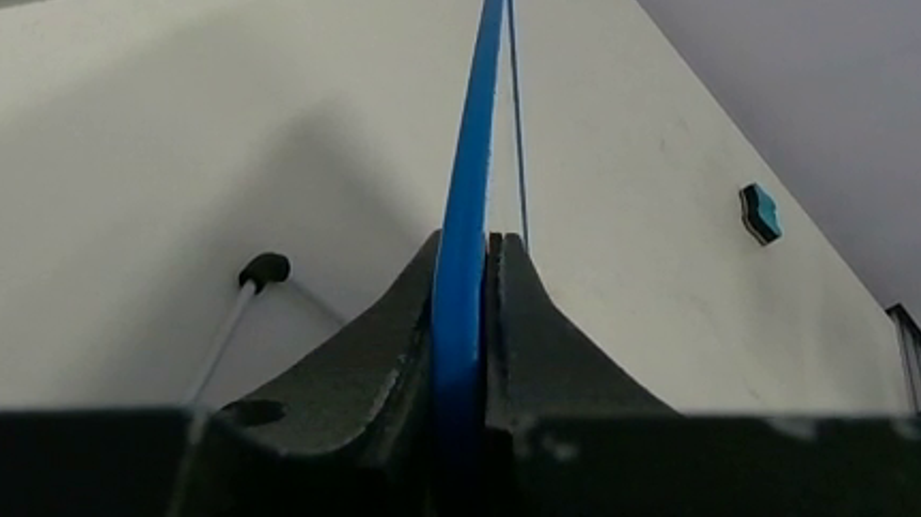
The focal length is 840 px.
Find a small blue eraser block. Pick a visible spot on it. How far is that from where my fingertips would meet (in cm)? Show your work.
Where the fingertips would meet: pixel (478, 251), depth ≈ 14.9 cm
Small blue eraser block: pixel (759, 214), depth ≈ 86.5 cm
Ahead = object depth − fingertip depth = 86.5 − 14.9 = 71.6 cm
Right of the fingertips ≈ 26.6 cm
Down from the fingertips ≈ 4.5 cm
Distance = √(ahead² + right² + down²) = √(71.6² + 26.6² + 4.5²) = 76.5 cm
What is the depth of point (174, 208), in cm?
33.5
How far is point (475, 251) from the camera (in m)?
0.12
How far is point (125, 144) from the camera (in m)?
0.34
